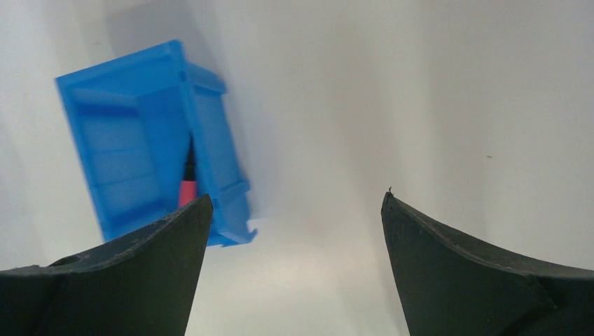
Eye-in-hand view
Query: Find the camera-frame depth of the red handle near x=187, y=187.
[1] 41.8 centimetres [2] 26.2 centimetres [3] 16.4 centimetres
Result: 1
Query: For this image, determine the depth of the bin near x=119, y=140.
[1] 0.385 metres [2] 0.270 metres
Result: 1
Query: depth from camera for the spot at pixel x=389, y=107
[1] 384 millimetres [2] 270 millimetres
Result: 1
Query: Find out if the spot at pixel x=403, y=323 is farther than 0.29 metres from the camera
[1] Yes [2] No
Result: 1
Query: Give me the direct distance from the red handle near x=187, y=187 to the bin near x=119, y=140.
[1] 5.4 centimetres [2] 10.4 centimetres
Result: 2
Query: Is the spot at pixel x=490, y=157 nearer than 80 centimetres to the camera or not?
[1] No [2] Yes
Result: 2
